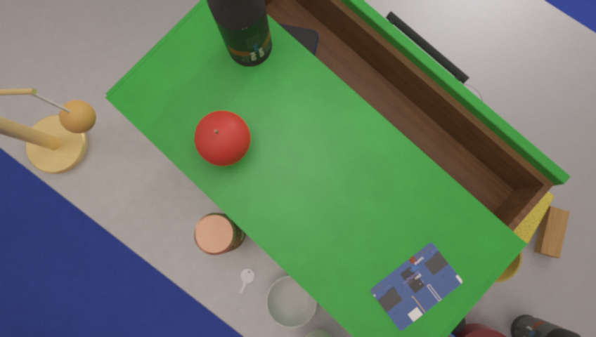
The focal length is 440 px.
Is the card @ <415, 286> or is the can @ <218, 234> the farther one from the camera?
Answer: I think the can.
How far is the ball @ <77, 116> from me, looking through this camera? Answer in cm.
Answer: 53.8 cm, roughly.
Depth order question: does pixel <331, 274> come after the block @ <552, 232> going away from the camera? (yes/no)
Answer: no
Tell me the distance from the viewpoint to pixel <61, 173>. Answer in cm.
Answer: I'd estimate 81.2 cm.
